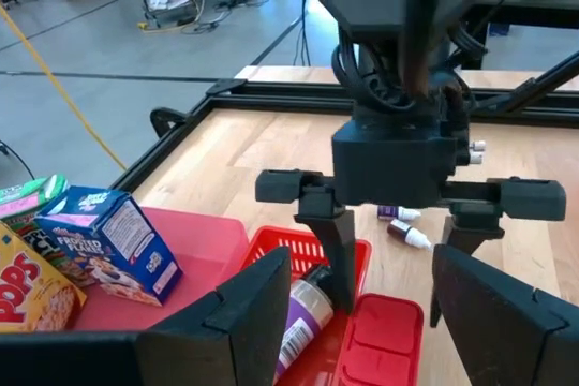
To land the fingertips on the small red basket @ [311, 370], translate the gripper 2.4 cm to the left, 18.1 cm down and 12.7 cm forward.
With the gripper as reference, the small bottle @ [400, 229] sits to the right.
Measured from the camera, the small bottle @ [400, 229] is 37.4 cm away.
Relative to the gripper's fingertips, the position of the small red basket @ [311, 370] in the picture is lower.
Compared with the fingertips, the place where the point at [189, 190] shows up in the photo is higher.
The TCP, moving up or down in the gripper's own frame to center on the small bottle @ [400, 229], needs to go 10.6 cm down.
